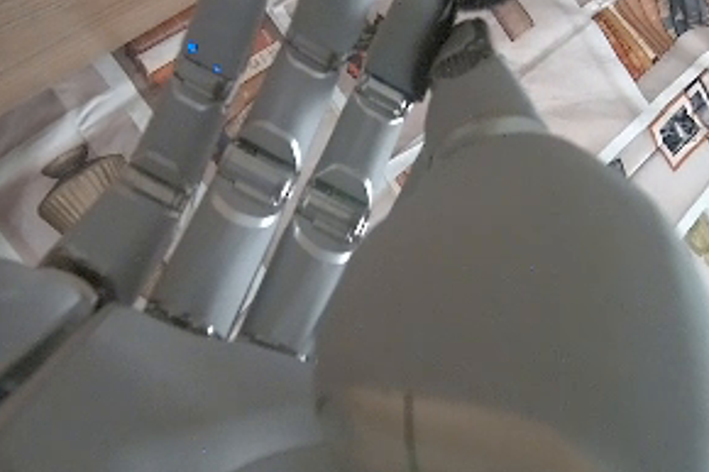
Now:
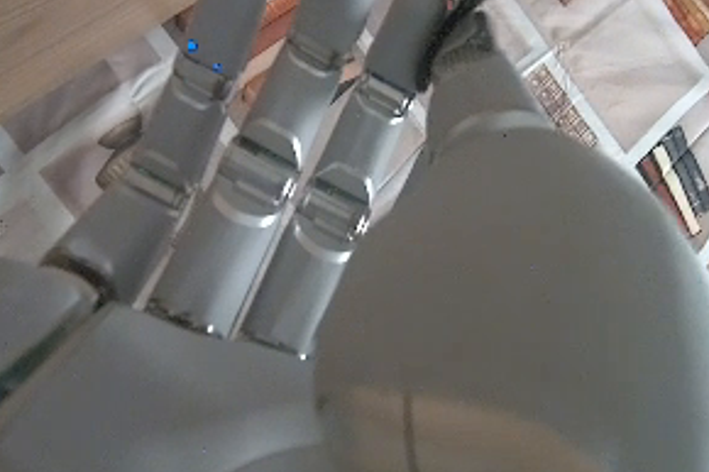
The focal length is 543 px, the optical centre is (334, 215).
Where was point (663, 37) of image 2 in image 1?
[606, 73]
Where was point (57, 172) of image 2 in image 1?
out of view
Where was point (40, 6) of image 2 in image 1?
out of view
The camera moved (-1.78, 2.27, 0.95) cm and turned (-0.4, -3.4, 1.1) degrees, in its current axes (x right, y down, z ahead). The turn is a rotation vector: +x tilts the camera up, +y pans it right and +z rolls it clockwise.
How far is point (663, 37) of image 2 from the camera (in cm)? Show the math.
Same point in image 1: (606, 73)
Lens distortion: small, but non-square pixels can throw off triangulation
Depth ~ 69.6 cm
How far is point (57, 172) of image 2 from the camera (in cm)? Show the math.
Same point in image 1: out of view, so can't triangulate
Depth ~ 41.7 cm
